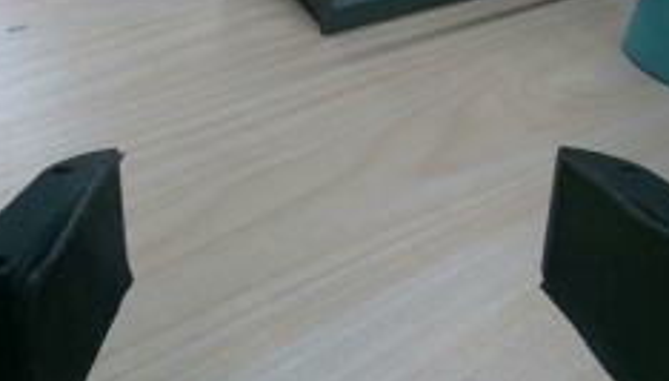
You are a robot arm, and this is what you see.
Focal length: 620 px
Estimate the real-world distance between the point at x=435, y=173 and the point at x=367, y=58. 7.3 centimeters
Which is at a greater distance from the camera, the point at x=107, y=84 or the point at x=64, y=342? the point at x=107, y=84
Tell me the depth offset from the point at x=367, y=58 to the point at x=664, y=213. -19.1 centimeters
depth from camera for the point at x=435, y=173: 22.5 centimeters
